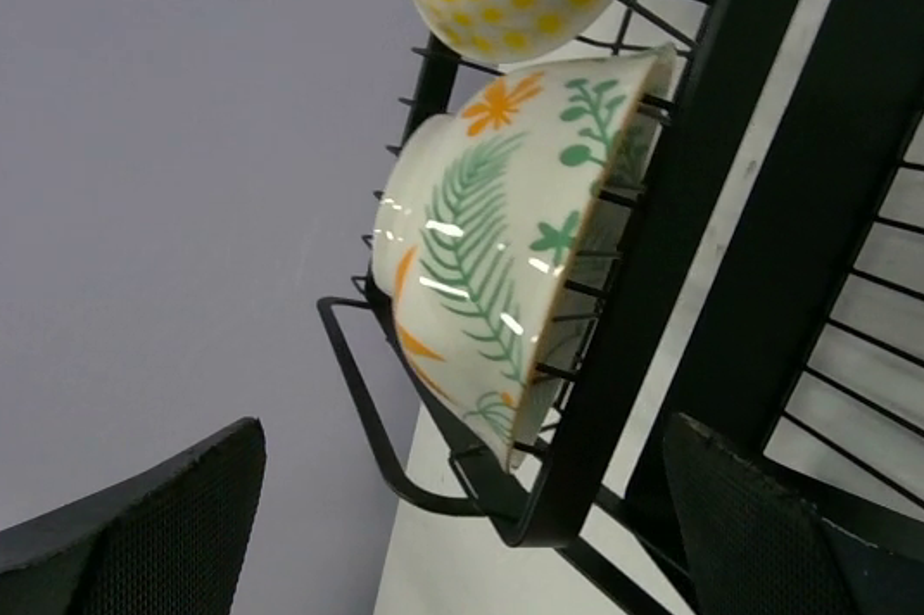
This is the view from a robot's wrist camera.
1. Give the straight-line distance between the cream floral bowl at column 494, row 218 and the tool tip. [metres] Roughly is fine.
0.04 m
